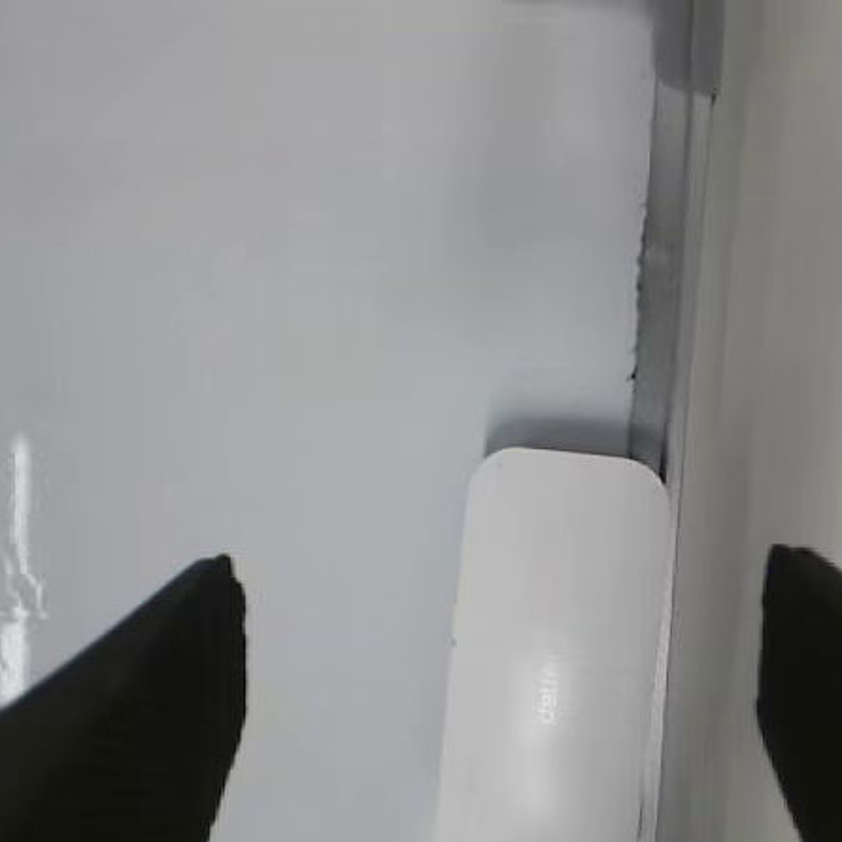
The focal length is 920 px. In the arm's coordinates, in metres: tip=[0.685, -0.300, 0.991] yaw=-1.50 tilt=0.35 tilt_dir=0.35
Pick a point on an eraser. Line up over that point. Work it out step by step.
Eraser: pixel (550, 661)
Where the gripper would land: (543, 450)
Gap right in the picture ≈ 0.002 m
Gap up in the picture ≈ -0.070 m
Picture right, in the arm's axes = (cos(yaw), sin(yaw)) = (cos(-1.50), sin(-1.50)) = (0.071, -0.997)
Picture up, in the arm's axes = (-sin(yaw), cos(yaw)) = (0.997, 0.071)
Move = gap right × picture right + gap up × picture up = 0.002 × (0.071, -0.997) + (-0.070) × (0.997, 0.071) = (-0.070, -0.007) m
New position = tip + move = (0.685, -0.300) + (-0.070, -0.007) = (0.615, -0.307) m
Length of the move = √((-0.070)² + (-0.007)²) = 0.070 m
Lined up to begin with (within 0.02 m)? 0.070 ≥ 0.02, so no
